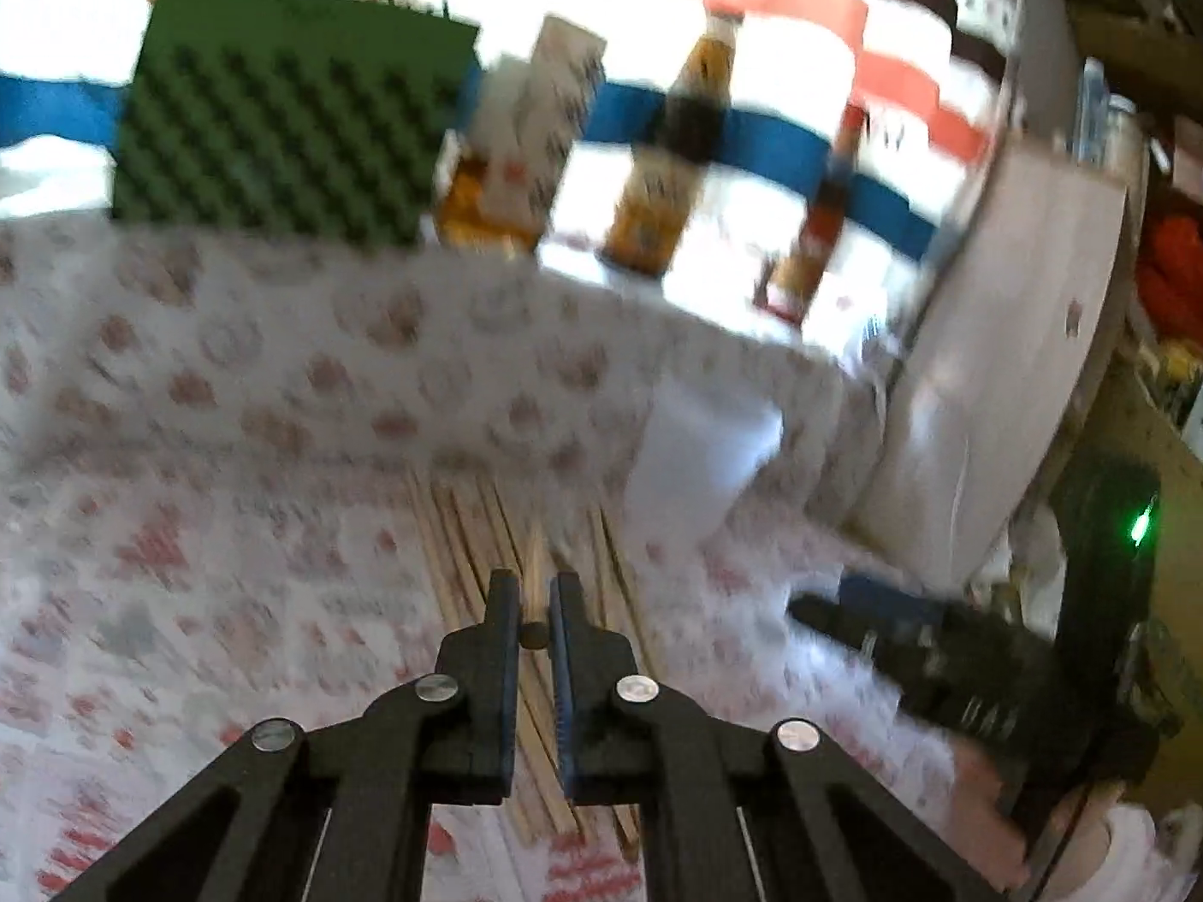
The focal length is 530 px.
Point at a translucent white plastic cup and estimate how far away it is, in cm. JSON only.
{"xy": [708, 440], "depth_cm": 31.8}
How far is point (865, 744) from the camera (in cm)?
22.2
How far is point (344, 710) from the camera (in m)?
0.180
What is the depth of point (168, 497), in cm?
24.5
